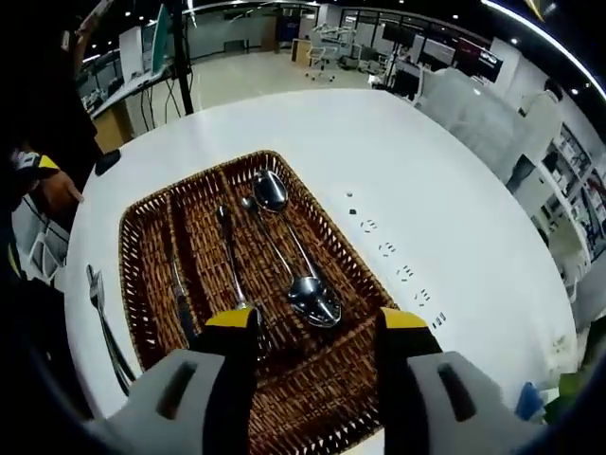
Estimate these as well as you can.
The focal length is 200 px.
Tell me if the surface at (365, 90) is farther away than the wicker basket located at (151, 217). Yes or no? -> yes
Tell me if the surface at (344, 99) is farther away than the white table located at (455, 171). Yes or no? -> yes
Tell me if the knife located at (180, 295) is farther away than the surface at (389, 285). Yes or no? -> no
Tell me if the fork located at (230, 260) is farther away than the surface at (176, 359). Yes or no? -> yes
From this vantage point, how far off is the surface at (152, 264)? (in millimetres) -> 199
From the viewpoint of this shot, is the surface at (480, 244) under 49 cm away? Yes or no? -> yes
